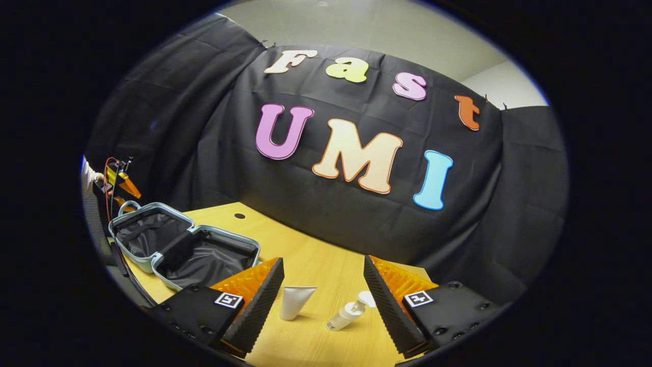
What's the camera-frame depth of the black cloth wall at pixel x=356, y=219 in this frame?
77.8 cm

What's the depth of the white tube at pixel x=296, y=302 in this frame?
23.5 cm

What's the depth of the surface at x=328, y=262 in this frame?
63.3 cm

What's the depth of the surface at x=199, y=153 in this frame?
90.6 cm

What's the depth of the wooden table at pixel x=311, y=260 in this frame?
61.6 cm

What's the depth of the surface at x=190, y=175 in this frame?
90.5 cm

